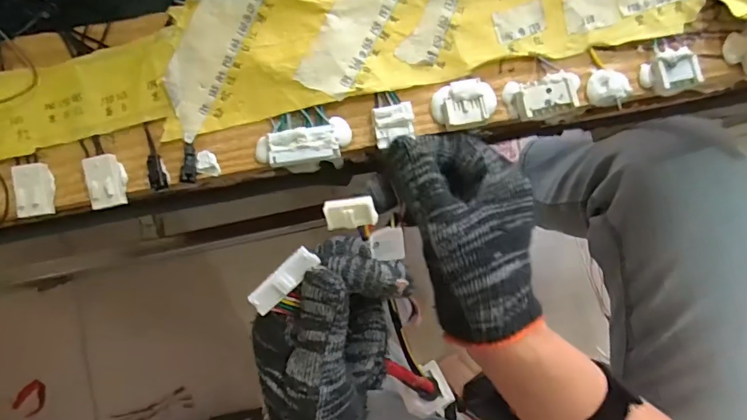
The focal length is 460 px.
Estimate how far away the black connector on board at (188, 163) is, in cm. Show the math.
Edges: (189, 142), (187, 183)
Actual span ≈ 2.2 cm
Span in the image = sqrt((189 - 187)^2 + (183 - 142)^2) = 41 px
Distance from the camera = focal length * actual span / span in the image = 460 * 2.2 / 41 = 24.7 cm
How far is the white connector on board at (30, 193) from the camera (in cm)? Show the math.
Edges: (33, 162), (33, 216)
Actual span ≈ 2.9 cm
Span in the image = 216 - 162 = 54 px
Distance from the camera = focal length * actual span / span in the image = 460 * 2.9 / 54 = 24.7 cm
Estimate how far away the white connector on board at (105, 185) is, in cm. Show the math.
Edges: (101, 154), (113, 207)
Actual span ≈ 2.9 cm
Span in the image = sqrt((113 - 101)^2 + (207 - 154)^2) = 54 px
Distance from the camera = focal length * actual span / span in the image = 460 * 2.9 / 54 = 24.7 cm
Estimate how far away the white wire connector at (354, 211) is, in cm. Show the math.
Edges: (324, 217), (375, 210)
Actual span ≈ 2.3 cm
Span in the image = sqrt((375 - 324)^2 + (217 - 210)^2) = 51 px
Distance from the camera = focal length * actual span / span in the image = 460 * 2.3 / 51 = 20.7 cm
